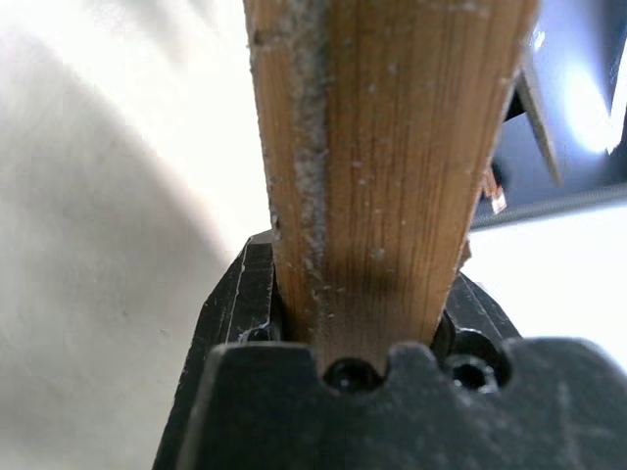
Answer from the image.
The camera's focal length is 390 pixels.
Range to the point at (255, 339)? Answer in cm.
around 6.3 centimeters
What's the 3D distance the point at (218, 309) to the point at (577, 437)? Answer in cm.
around 5.4 centimeters
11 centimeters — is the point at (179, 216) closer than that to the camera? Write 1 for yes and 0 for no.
0
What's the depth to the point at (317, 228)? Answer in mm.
around 63 millimeters
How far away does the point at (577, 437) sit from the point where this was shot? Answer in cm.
around 4.5 centimeters
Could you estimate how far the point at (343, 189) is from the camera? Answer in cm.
around 6.2 centimeters
